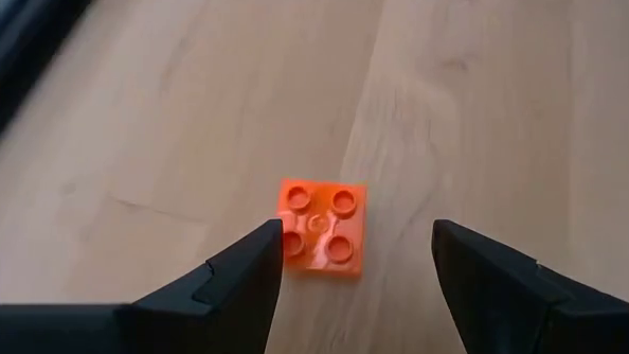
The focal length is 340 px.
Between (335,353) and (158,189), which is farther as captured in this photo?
(158,189)

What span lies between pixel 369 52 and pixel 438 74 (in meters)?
0.04

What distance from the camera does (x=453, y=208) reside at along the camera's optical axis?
0.14 m

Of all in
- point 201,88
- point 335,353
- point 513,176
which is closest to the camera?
point 335,353

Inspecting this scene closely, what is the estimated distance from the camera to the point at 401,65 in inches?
6.56

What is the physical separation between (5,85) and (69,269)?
0.311 feet

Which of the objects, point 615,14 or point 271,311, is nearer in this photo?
point 271,311

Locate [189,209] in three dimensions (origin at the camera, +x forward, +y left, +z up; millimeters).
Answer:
(145, 53, -14)

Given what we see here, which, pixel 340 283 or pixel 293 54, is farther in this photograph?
pixel 293 54

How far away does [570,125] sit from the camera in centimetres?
14.9

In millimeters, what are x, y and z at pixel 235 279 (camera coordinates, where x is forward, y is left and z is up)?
(69, 16, -21)

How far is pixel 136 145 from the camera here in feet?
0.52

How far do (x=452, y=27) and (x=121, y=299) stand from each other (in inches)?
7.71

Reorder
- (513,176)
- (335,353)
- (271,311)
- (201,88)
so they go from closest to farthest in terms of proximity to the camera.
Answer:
1. (271,311)
2. (335,353)
3. (513,176)
4. (201,88)

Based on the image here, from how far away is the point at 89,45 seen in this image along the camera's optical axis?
18.3 cm

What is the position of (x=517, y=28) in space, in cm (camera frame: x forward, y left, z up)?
(17.1, -10.4, 7.6)

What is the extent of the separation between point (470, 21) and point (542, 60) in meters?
0.04

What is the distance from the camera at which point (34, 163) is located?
15.8cm

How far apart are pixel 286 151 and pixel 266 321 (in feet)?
0.26

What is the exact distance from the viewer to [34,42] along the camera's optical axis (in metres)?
0.17

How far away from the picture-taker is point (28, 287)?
137mm

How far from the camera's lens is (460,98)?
0.518 feet

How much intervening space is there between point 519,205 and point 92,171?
0.604ft
